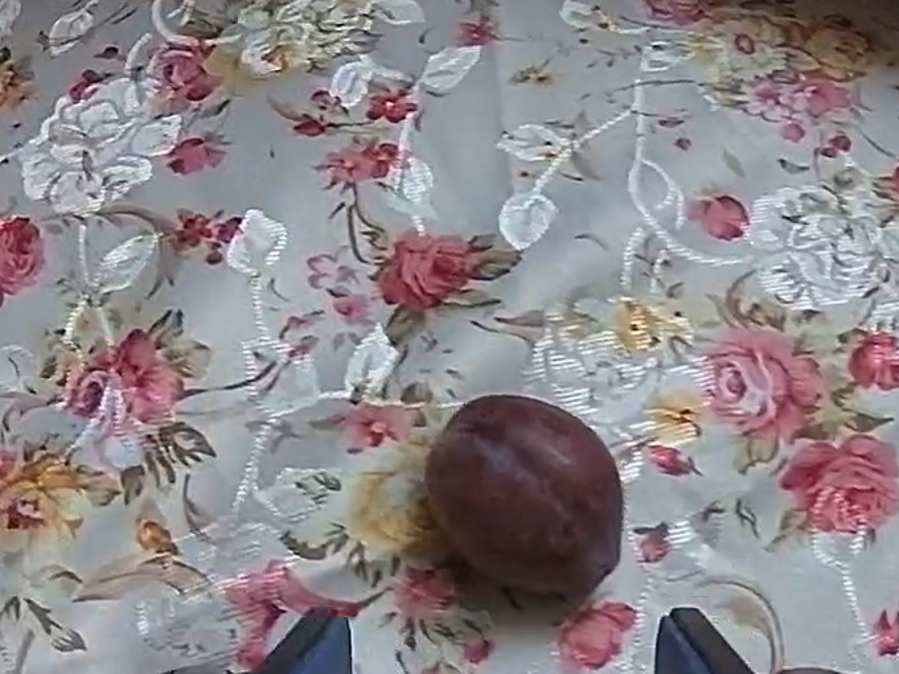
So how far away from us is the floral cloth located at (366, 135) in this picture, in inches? 9.4 in
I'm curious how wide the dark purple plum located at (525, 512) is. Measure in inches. 1.5 in
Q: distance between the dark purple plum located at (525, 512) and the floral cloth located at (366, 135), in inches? 4.4 in
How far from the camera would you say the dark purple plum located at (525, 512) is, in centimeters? 17.8 cm
